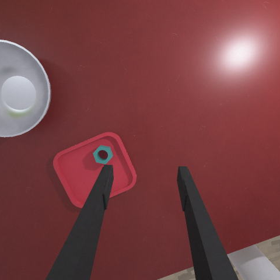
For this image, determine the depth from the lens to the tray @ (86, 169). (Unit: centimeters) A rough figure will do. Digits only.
40
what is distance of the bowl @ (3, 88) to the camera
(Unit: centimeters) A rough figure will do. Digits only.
38
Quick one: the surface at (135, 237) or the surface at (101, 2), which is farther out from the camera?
surface at (135, 237)
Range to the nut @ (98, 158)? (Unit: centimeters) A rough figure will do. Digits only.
39
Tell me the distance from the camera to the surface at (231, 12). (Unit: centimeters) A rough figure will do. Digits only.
37
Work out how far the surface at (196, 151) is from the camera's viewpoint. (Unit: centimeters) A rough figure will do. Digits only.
41
